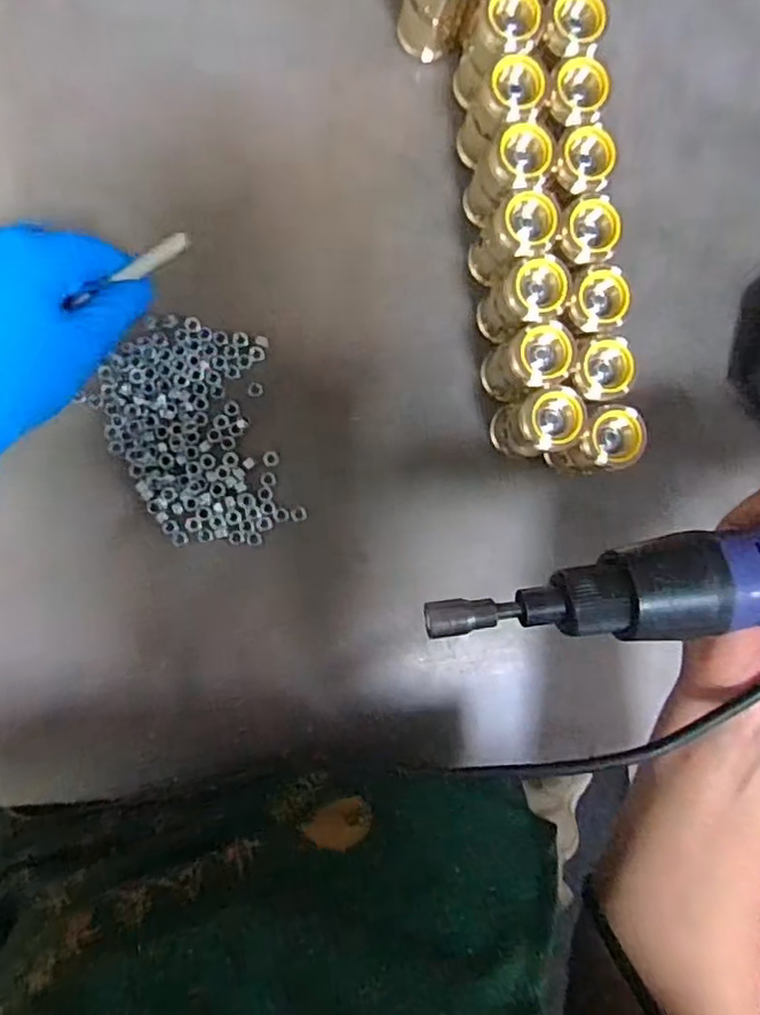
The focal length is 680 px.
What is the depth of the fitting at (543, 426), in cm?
35.6
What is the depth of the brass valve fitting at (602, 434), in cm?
36.5
